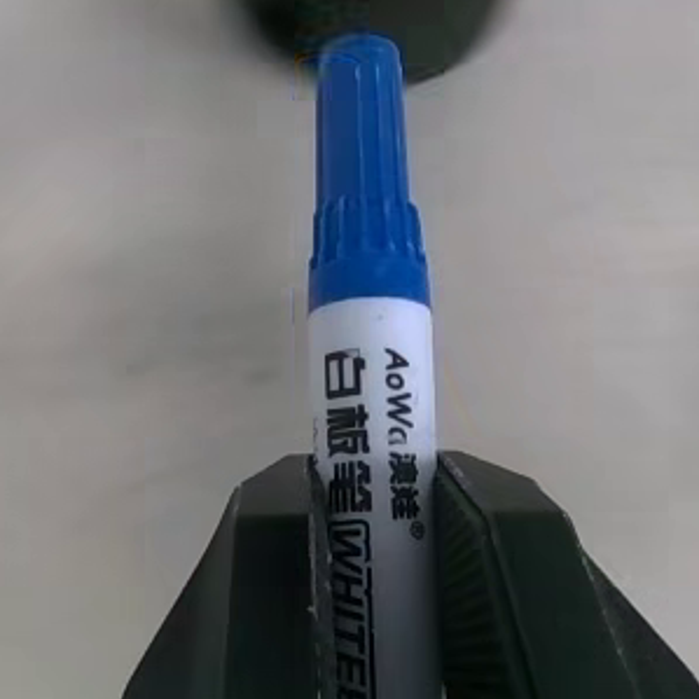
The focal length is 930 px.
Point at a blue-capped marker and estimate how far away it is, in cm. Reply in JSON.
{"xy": [365, 211], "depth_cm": 10.3}
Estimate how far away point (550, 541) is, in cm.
7.4
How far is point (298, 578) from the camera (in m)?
0.072
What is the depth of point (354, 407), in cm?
9.5
